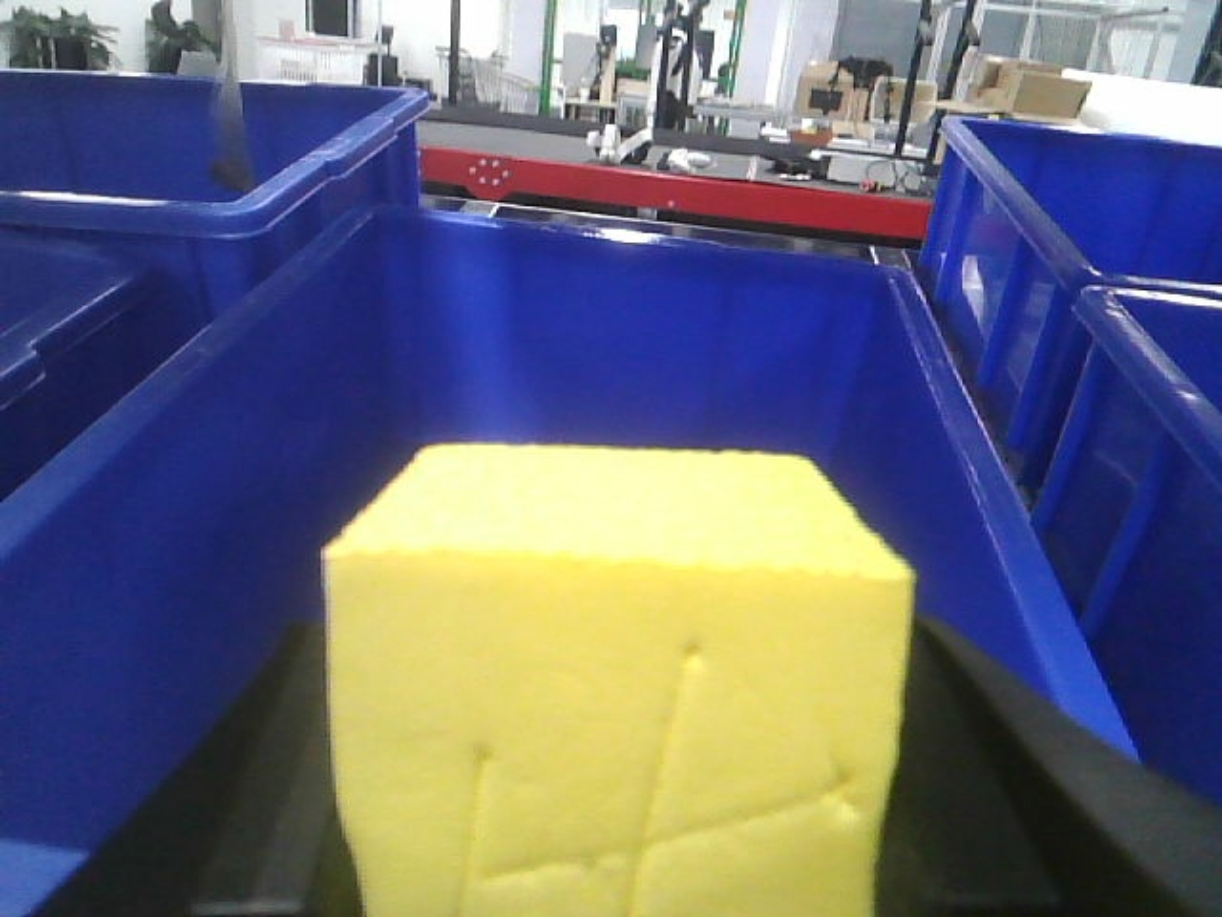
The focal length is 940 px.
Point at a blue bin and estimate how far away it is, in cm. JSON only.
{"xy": [159, 549], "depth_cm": 39.3}
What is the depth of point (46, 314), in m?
0.457
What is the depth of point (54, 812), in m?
0.339
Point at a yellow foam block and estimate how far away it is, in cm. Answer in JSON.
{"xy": [617, 663], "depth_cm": 7.8}
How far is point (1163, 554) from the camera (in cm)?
47.1
